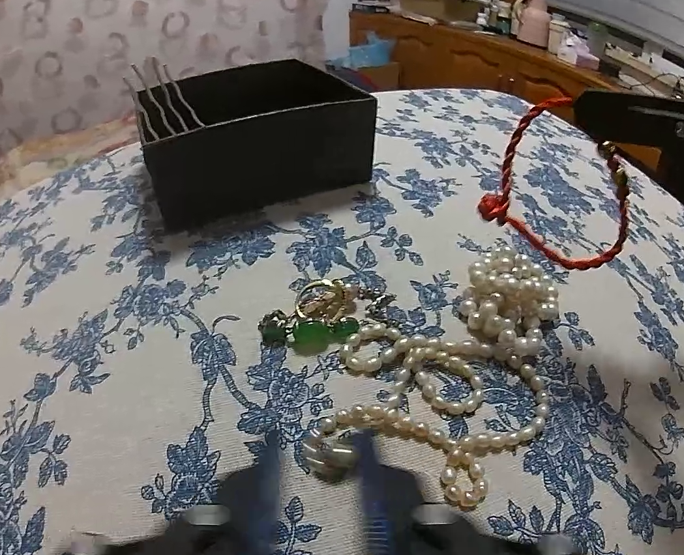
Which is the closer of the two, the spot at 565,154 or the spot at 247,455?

The spot at 247,455

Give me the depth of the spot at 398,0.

167.8 centimeters

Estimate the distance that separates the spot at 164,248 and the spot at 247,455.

12.7 centimeters

